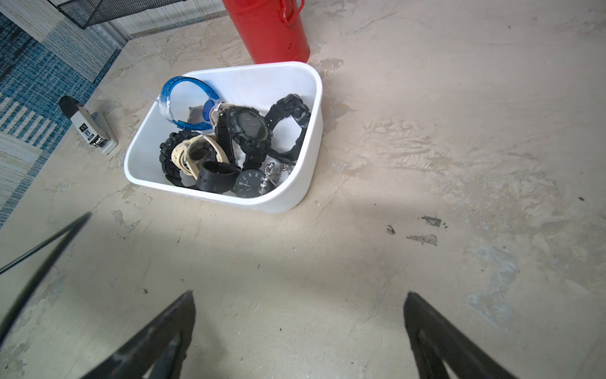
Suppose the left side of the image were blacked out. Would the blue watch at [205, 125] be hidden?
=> Yes.
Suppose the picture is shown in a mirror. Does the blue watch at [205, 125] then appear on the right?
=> Yes.
